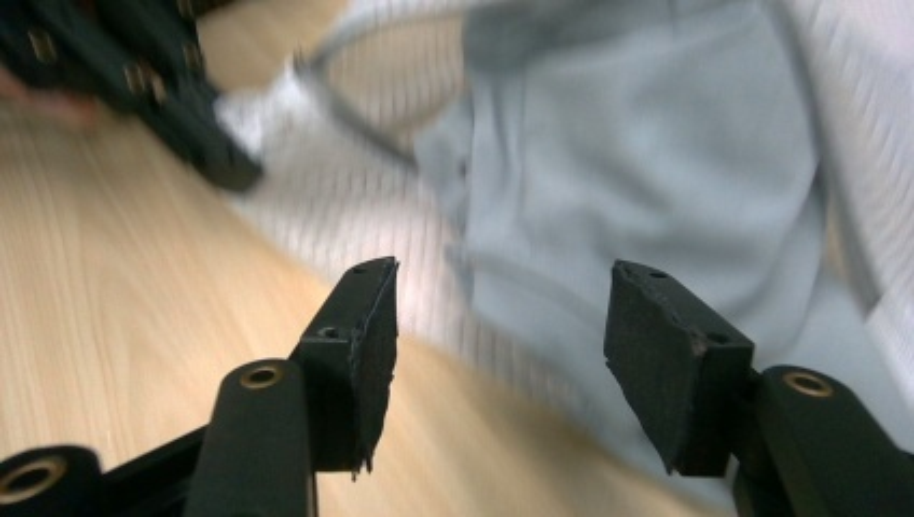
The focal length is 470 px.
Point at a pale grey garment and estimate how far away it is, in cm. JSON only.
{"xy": [619, 147], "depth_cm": 18.8}
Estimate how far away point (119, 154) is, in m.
0.239
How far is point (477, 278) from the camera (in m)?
0.183
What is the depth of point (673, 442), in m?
0.073
